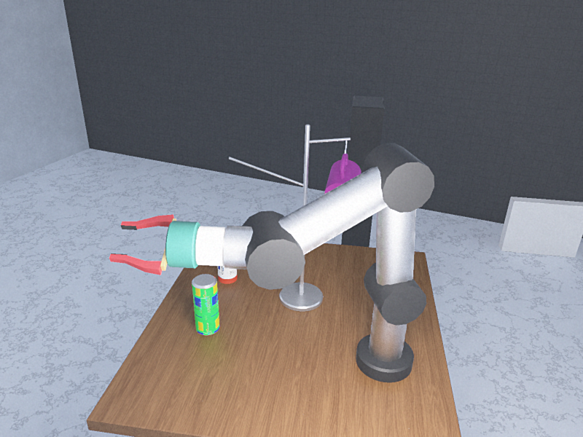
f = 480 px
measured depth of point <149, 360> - 99.9 cm
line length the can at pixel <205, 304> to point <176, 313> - 14.8 cm
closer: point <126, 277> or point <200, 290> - point <200, 290>
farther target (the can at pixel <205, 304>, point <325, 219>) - the can at pixel <205, 304>
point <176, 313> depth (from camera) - 113.9 cm
